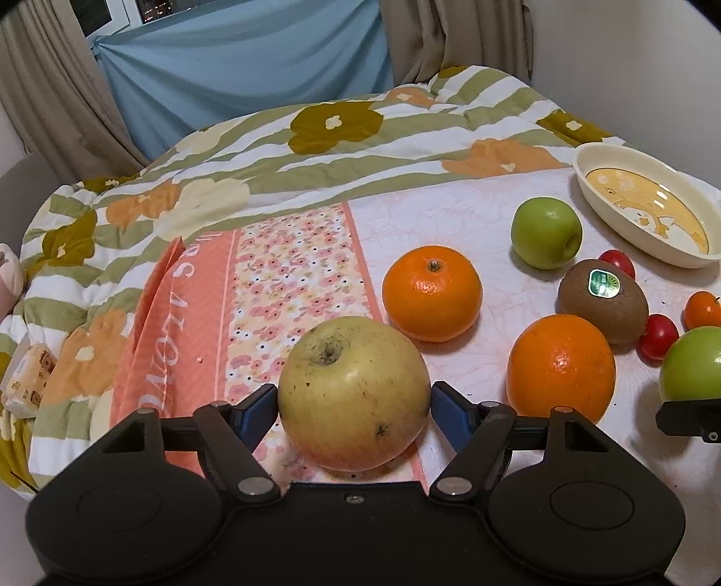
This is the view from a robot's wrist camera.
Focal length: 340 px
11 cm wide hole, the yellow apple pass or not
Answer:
Yes.
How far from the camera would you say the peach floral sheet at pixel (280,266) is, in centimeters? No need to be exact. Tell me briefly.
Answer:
27 cm, roughly.
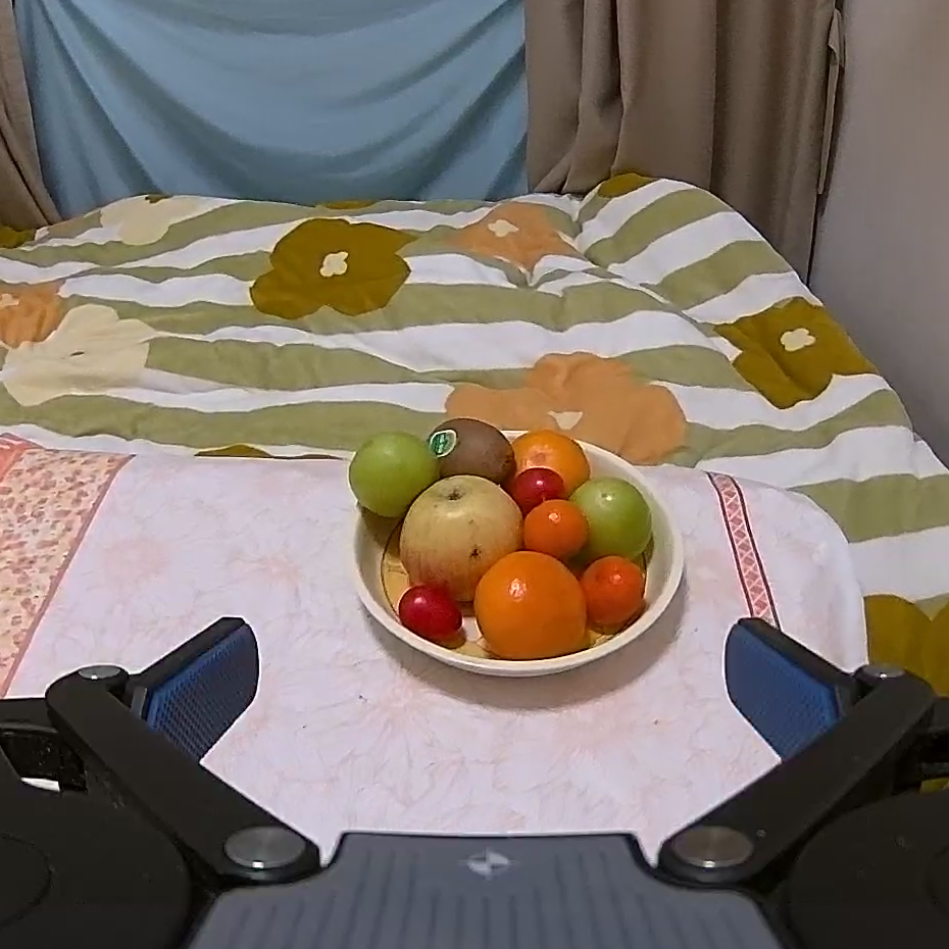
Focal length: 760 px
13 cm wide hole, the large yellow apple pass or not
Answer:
Yes.
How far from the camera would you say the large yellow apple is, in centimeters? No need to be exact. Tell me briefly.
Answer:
41 cm, roughly.
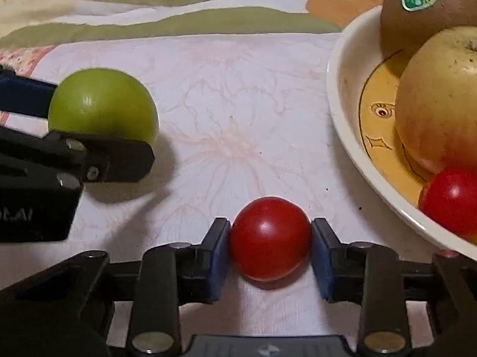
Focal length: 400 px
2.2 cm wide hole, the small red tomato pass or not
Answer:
No.
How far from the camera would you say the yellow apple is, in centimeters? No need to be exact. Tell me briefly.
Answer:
14 cm, roughly.
